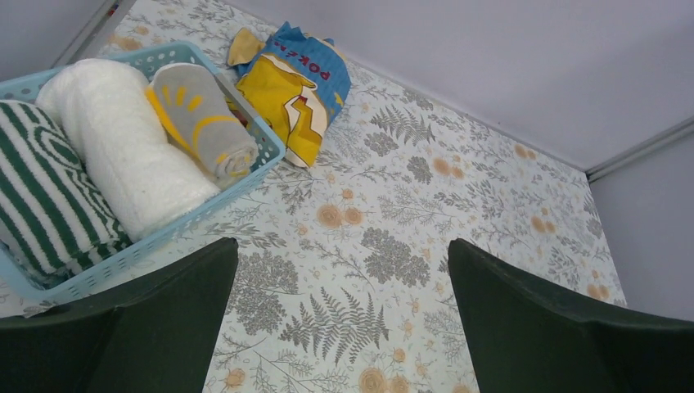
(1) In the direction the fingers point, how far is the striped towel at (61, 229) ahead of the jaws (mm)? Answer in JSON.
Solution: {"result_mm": 98}
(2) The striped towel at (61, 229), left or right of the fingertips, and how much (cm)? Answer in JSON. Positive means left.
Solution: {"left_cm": 25.3}
